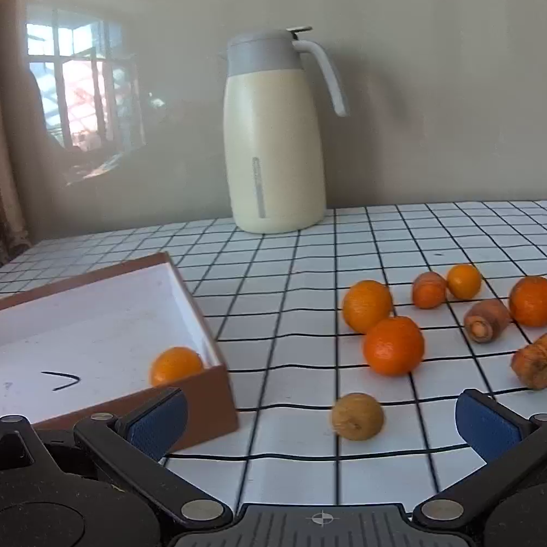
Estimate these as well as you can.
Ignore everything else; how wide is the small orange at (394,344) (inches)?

My estimate is 1.6 in.

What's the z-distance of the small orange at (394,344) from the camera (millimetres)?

It's about 248 mm away.

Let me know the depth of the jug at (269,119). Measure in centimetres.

Approximately 48.1 cm.

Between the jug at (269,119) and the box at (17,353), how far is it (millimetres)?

The distance is about 395 mm.

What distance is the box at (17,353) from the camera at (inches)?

Maybe 11.8 in.

